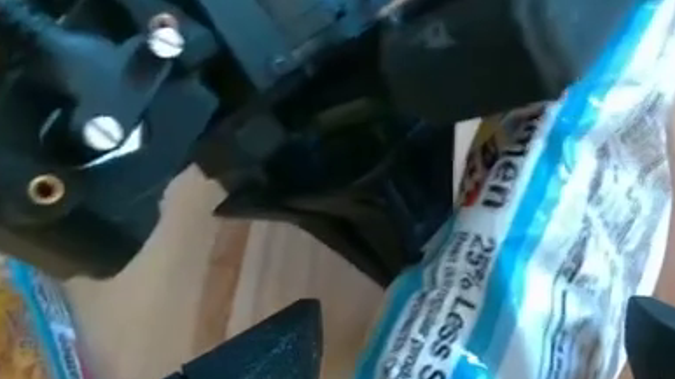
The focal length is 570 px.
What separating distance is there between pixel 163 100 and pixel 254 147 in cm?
4.0

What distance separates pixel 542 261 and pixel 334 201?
0.231 ft

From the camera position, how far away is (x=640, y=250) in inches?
4.10

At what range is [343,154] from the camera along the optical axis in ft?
0.481

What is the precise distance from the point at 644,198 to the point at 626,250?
0.011 m

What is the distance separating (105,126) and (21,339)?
6.08 inches

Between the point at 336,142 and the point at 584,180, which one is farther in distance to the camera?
the point at 336,142

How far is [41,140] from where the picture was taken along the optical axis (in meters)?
0.095

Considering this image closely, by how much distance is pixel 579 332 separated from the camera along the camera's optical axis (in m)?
0.089

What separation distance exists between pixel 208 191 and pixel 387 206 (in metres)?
0.129

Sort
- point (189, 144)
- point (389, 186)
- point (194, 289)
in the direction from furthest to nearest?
point (194, 289), point (389, 186), point (189, 144)

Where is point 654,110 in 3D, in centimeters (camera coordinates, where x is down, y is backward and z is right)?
(-1.4, -9.6, 5.7)

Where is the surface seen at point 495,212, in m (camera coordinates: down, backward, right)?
(0.004, -0.088, 0.025)

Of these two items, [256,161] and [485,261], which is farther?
[256,161]

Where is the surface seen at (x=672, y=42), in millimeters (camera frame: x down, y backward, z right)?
(-28, -99, 62)

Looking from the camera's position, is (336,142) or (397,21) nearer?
(397,21)

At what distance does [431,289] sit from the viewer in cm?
9.3

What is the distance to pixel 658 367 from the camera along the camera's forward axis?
0.275 ft

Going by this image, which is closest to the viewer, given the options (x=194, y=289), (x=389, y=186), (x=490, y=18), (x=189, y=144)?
(x=490, y=18)

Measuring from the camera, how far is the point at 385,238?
0.159 metres

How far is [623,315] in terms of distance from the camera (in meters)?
0.099

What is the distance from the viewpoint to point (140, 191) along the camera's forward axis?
0.103m

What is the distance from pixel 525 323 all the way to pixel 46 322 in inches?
7.89
